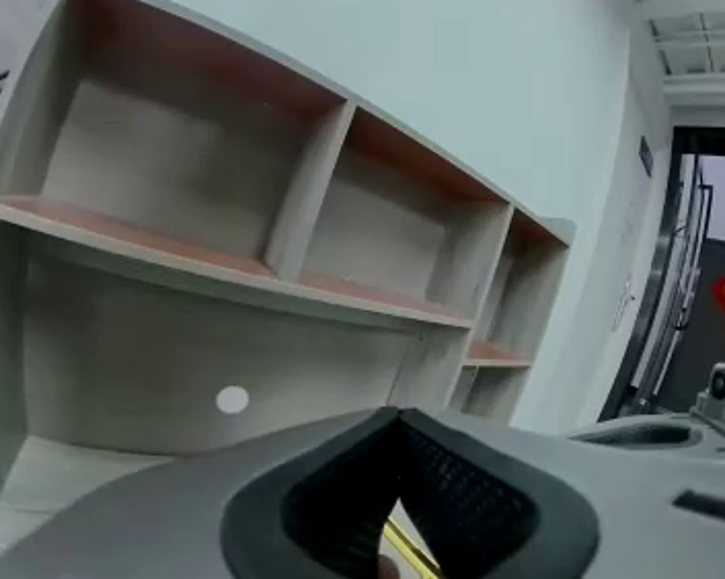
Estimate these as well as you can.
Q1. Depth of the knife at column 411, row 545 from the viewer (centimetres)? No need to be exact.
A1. approximately 39 cm

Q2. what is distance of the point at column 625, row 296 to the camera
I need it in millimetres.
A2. approximately 1436 mm

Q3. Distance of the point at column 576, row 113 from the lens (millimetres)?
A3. approximately 704 mm

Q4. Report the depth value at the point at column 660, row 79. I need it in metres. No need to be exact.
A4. approximately 1.13 m

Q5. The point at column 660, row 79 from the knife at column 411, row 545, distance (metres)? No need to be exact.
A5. approximately 2.50 m

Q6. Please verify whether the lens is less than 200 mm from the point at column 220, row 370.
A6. no

